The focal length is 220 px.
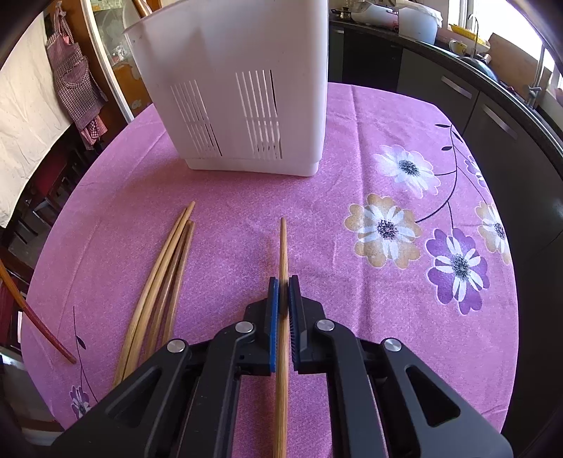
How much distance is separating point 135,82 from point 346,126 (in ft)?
4.646

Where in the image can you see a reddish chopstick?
(39, 324)

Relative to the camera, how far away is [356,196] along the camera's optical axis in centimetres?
16.6

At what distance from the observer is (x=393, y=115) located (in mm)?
235

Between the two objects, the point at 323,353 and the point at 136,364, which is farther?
the point at 136,364

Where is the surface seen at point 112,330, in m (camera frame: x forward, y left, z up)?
(0.122, 0.135, -0.079)

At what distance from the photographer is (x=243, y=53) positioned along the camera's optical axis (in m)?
0.092

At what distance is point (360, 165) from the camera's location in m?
0.185

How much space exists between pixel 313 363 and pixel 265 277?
78mm

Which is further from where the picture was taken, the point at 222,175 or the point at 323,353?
the point at 222,175

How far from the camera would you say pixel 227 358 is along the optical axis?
0.064m

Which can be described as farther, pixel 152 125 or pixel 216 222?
pixel 152 125

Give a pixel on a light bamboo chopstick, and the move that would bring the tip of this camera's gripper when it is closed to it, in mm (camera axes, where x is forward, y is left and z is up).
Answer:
[282,243], offset (15, -1, 29)

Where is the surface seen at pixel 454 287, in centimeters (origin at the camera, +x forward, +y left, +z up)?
(11.7, -12.9, -4.0)

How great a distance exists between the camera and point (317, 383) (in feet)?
0.331

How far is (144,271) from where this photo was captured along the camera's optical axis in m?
0.148

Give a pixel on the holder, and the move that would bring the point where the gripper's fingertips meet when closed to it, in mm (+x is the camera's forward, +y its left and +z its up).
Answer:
(239, 88), offset (-14, 27, 129)

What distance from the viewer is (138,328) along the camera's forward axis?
12.0 centimetres

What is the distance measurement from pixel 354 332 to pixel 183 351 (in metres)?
0.096
